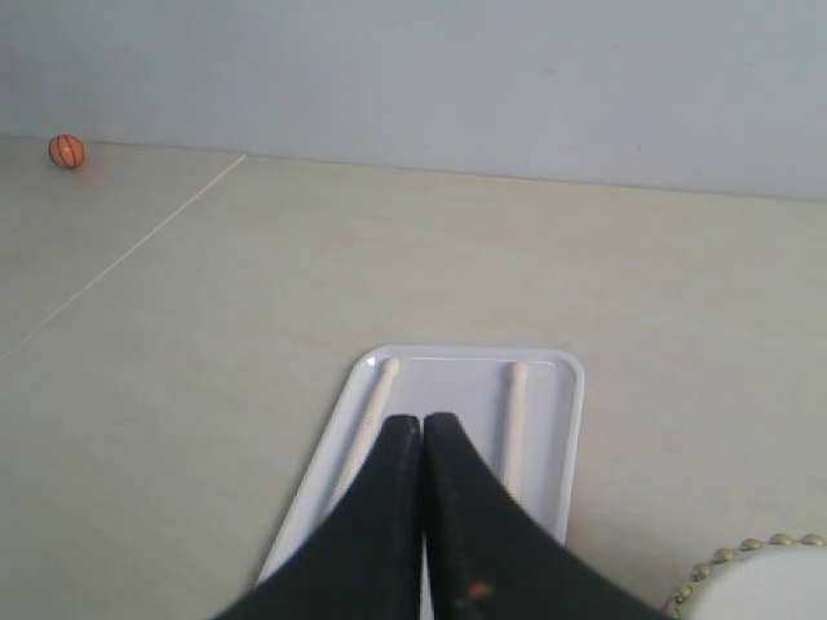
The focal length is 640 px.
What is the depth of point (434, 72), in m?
0.669
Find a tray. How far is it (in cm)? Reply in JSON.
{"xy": [573, 389], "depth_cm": 47.4}
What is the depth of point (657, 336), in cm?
49.5
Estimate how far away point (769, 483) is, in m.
0.388
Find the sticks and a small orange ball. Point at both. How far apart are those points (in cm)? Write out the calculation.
Sticks: pixel (517, 412), depth ≈ 47.1 cm
Small orange ball: pixel (66, 150), depth ≈ 110.3 cm
Difference across the image ≈ 74.5 cm
Depth difference = 110.3 - 47.1 = 63.2 cm
Total distance = sqrt(difference across the image^2 + depth difference^2) = sqrt(74.5^2 + 63.2^2) = 97.7 cm
